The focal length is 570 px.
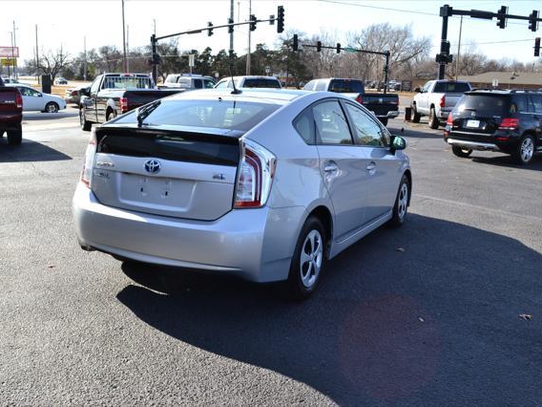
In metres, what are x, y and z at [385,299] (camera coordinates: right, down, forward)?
(0.95, 0.80, 4.77)

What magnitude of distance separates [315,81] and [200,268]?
20761 mm

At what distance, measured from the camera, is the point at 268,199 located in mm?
4012

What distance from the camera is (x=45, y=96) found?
96.6ft

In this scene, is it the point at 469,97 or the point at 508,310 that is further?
the point at 469,97

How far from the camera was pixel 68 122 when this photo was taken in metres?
23.5

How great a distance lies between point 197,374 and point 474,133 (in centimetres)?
1223

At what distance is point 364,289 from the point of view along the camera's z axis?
4974mm

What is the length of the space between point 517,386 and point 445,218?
463cm

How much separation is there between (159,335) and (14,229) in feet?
11.3

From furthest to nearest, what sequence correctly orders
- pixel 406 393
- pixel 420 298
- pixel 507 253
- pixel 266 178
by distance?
pixel 507 253, pixel 420 298, pixel 266 178, pixel 406 393

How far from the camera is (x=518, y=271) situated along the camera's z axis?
5.68 meters

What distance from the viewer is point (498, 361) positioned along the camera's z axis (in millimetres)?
3777

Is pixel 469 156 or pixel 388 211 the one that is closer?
pixel 388 211

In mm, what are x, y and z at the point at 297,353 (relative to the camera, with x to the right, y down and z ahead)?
(174, 991, 3769)

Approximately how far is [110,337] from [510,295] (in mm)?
3391

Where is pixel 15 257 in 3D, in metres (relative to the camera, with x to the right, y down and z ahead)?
(-2.51, 0.53, 5.51)

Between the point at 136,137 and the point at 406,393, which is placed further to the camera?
the point at 136,137

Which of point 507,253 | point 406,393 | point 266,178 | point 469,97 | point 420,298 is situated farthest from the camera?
point 469,97

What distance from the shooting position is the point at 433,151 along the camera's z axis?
1646 cm

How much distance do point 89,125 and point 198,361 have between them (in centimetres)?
1727

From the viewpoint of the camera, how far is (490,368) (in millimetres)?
3681

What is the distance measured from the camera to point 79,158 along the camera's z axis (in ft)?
41.9
